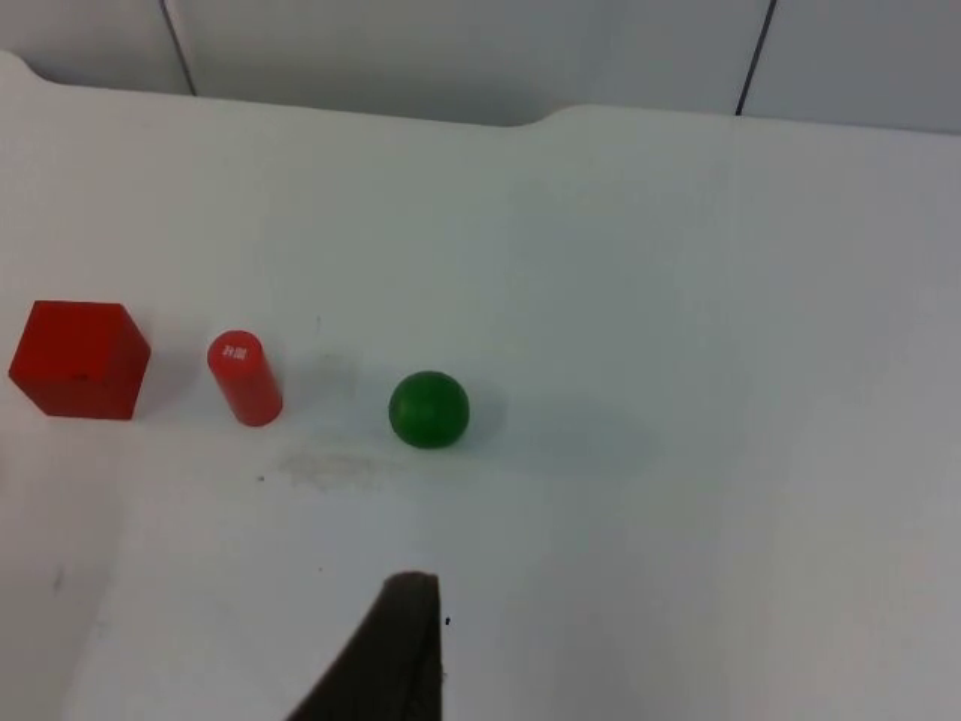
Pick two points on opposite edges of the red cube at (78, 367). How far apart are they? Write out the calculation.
Real size: about 6.6 cm
Endpoints: (76, 416), (83, 302)
Size in the image = sqrt((83 - 76)^2 + (416 - 302)^2) = 114 px
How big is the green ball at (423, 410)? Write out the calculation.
Real size: about 4.4 cm
Endpoints: (388, 410), (469, 410)
Size in the image = 469 - 388 = 81 px
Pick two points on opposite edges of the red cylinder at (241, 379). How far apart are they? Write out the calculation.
Real size: about 2.8 cm
Endpoints: (221, 390), (269, 366)
Size in the image = sqrt((269 - 221)^2 + (390 - 366)^2) = 54 px
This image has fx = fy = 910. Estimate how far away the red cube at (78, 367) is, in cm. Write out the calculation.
Depth = focal length * real size / size in the image = 910 * 6.6 / 114 = 52.7 cm
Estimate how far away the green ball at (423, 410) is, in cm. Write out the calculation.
Depth = focal length * real size / size in the image = 910 * 4.4 / 81 = 49.4 cm
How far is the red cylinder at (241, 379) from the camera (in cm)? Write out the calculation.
Depth = focal length * real size / size in the image = 910 * 2.8 / 54 = 47.2 cm
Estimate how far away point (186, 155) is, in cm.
63.4
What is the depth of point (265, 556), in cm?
48.8
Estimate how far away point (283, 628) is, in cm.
46.9
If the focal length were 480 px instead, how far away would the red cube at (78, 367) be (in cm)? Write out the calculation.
Depth = focal length * real size / size in the image = 480 * 6.6 / 114 = 27.8 cm
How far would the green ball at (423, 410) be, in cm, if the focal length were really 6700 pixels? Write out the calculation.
Depth = focal length * real size / size in the image = 6700 * 4.4 / 81 = 364.0 cm
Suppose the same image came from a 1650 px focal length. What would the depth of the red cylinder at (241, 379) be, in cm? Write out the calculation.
Depth = focal length * real size / size in the image = 1650 * 2.8 / 54 = 85.6 cm
